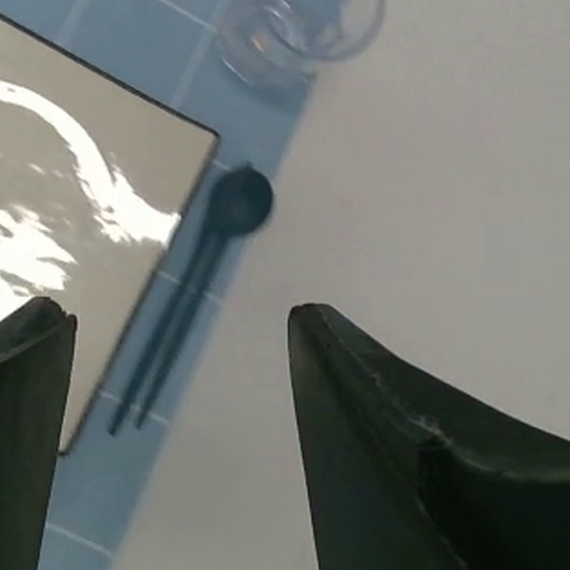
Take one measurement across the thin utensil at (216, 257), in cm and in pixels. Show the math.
True size ≈ 17.0 cm
Edge pixels: (146, 418), (254, 170)
Size in the image = √((254 - 146)² + (418 - 170)²) = 270 px
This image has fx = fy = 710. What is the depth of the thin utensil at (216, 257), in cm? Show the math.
Distance = focal length · true size / size in the image = 710 · 17.0 / 270 = 44.7 cm
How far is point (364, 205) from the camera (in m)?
0.498
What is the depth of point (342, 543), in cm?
10.3
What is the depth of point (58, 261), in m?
0.419
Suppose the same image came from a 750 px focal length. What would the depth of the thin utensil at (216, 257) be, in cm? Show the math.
Distance = focal length · true size / size in the image = 750 · 17.0 / 270 = 47.2 cm
